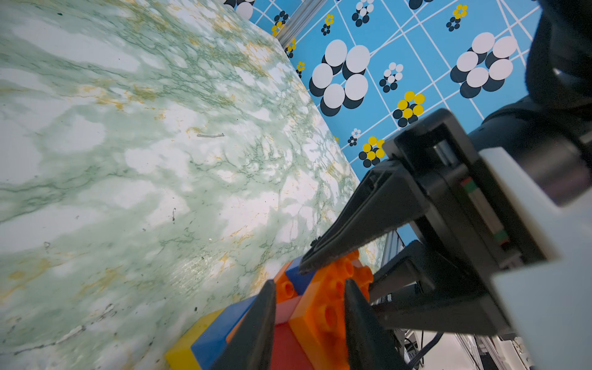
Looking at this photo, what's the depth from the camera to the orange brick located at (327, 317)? 9 cm
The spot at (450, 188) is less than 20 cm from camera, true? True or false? true
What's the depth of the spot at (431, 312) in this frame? 10 cm
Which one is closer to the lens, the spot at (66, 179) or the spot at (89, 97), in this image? the spot at (66, 179)
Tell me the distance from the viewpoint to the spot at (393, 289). 14 cm
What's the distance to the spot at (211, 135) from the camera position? 28 cm
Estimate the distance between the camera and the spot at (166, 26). 31 cm
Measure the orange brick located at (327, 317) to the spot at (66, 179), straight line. 20 cm
